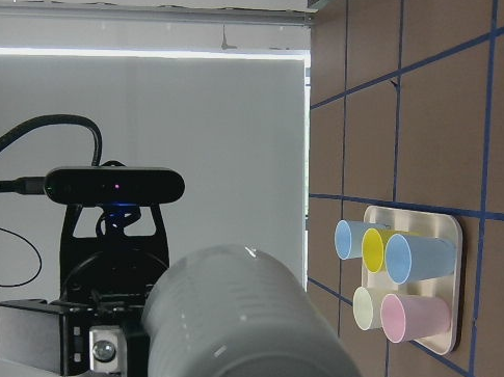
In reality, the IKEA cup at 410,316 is 66 millimetres wide.
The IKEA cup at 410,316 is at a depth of 714 millimetres.
